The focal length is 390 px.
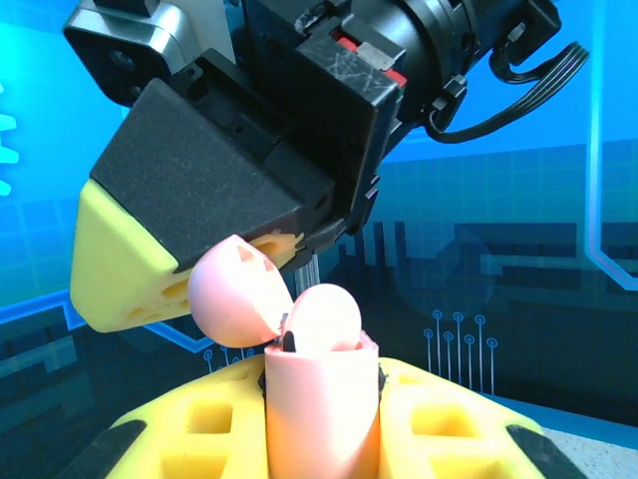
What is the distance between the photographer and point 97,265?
0.099 meters

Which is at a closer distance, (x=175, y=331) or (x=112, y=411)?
(x=112, y=411)

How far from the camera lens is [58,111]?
17.92 inches

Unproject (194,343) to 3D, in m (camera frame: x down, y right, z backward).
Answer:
(0.166, -0.197, -0.615)

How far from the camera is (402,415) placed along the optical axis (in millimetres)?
64

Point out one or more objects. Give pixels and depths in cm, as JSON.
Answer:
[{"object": "pink charging case", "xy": [320, 399], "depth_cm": 6.2}]

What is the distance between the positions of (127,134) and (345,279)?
710mm

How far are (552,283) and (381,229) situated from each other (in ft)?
0.954

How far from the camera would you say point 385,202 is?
2.336 feet

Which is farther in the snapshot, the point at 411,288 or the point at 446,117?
the point at 411,288

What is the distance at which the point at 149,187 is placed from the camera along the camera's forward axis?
9.7cm

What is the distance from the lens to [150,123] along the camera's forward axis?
0.337ft

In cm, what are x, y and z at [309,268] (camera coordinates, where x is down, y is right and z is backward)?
(6.3, -2.0, -81.5)

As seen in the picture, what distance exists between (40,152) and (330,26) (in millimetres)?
481

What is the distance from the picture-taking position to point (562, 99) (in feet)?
1.742

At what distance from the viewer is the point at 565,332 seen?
0.587 metres

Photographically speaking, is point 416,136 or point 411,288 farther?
point 411,288

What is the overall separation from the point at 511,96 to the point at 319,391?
0.622 m
